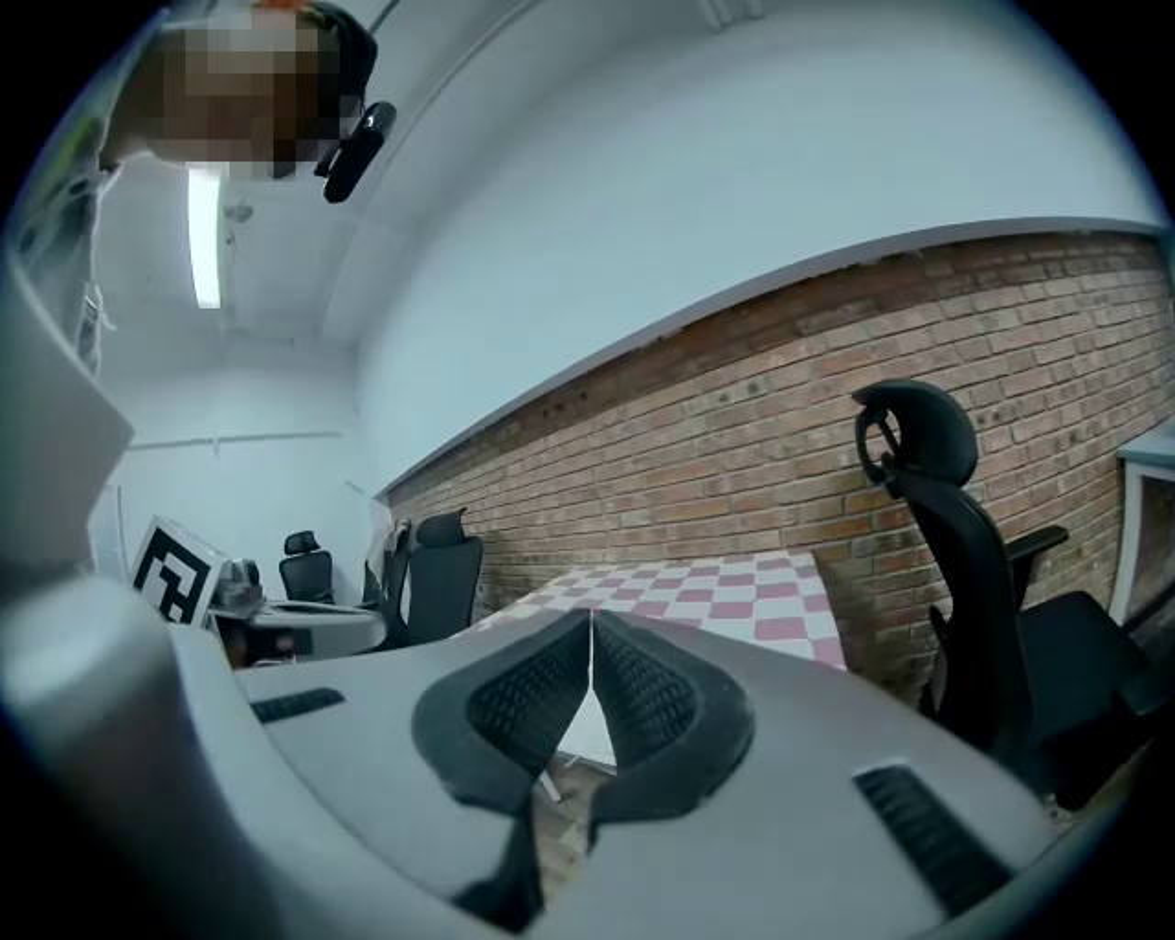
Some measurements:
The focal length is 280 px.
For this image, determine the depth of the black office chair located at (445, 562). approximately 115.6 cm
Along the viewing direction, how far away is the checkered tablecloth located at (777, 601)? approximately 44.1 cm
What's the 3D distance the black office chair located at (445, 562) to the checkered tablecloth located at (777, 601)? approximately 125.9 cm
